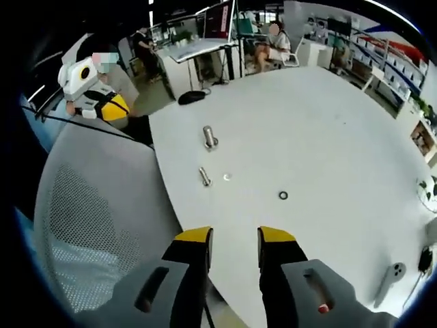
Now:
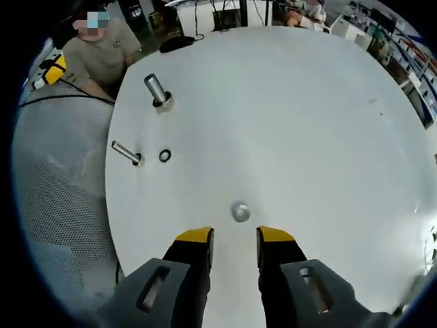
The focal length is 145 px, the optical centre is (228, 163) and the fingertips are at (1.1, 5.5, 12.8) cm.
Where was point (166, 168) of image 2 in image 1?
[231, 184]
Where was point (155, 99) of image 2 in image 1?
[207, 142]
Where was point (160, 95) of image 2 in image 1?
[211, 139]
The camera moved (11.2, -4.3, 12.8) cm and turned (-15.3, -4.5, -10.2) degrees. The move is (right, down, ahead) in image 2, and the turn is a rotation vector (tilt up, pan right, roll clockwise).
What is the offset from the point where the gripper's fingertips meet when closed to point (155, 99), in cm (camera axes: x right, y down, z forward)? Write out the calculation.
Match in image 1: (207, 142)
Lens distortion: too large to triangulate
Estimated depth ~ 20.2 cm
Right of the camera ~ -12.2 cm
Down from the camera ~ -10.8 cm
Offset = (right, down, depth) - fingertips = (-12.2, -10.8, 20.2) - (1.1, 5.5, 12.8) = (-13.3, -16.3, 7.4) cm
If I closed now, would that point be between the fingertips? no
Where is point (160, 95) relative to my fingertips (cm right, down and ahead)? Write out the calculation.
Match in image 1: (211, 139)
Lens distortion: too large to triangulate
Estimated depth ~ 18.9 cm
Right of the camera ~ -10.5 cm
Down from the camera ~ -10.7 cm
Offset = (right, down, depth) - fingertips = (-10.5, -10.7, 18.9) - (1.1, 5.5, 12.8) = (-11.6, -16.2, 6.1) cm
If I closed now, would that point be between the fingertips? no
